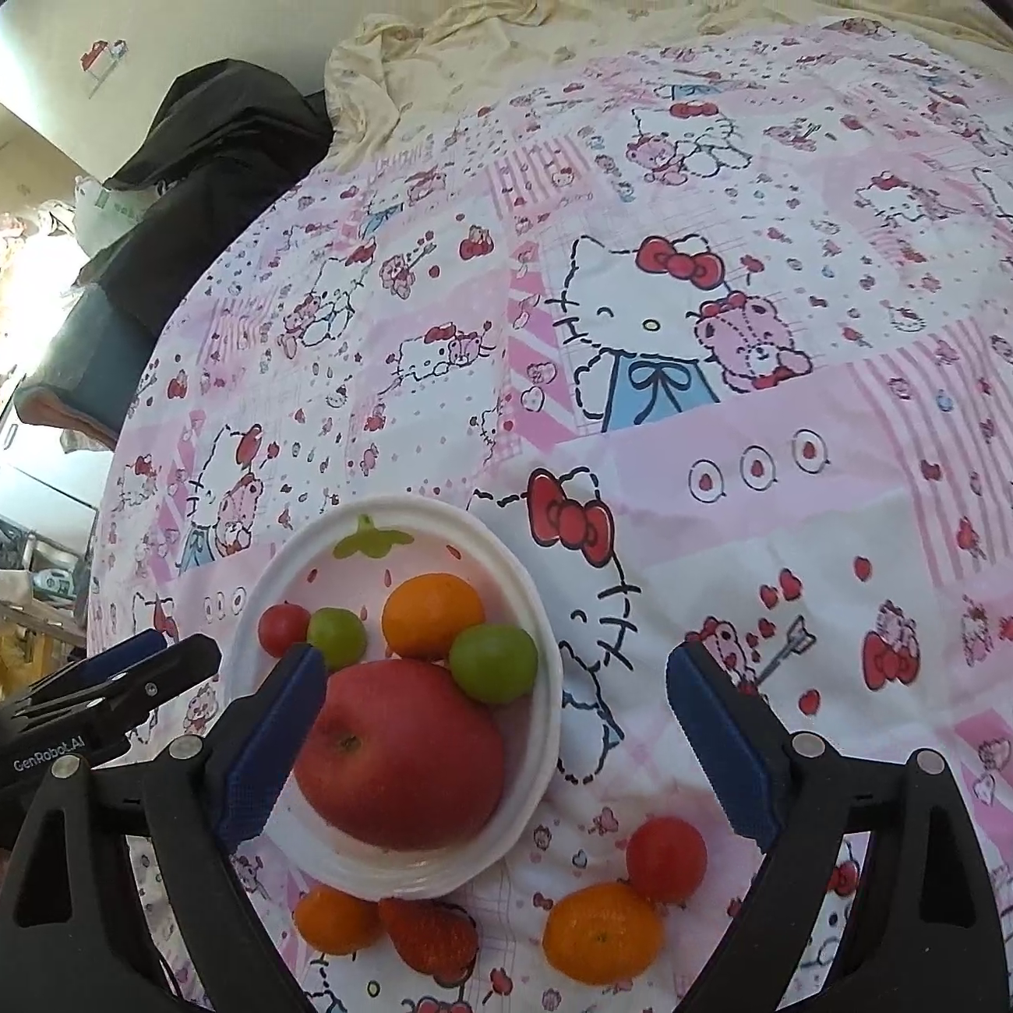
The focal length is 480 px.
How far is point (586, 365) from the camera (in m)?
0.21
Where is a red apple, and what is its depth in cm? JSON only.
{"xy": [400, 761], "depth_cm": 14.3}
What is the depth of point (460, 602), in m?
0.19
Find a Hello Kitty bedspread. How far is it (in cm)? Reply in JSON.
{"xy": [764, 332], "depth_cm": 18.0}
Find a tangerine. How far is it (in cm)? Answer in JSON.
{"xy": [426, 610], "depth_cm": 18.8}
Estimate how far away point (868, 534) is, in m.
0.14
